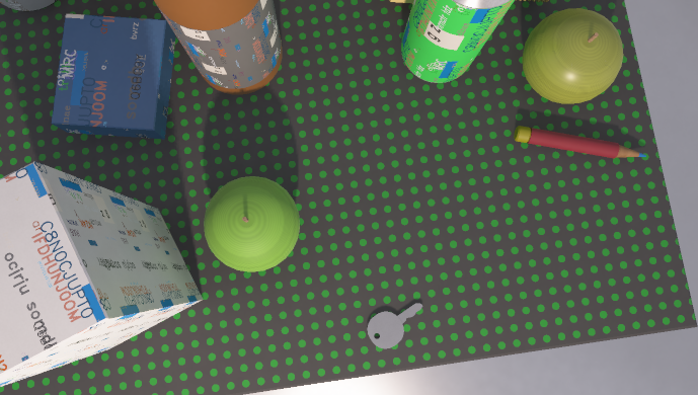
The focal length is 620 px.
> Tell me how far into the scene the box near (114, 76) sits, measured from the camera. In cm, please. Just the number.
41.2
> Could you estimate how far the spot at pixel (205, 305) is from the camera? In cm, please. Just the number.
42.4
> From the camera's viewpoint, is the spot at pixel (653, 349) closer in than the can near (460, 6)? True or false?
false
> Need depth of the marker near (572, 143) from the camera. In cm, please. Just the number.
43.6
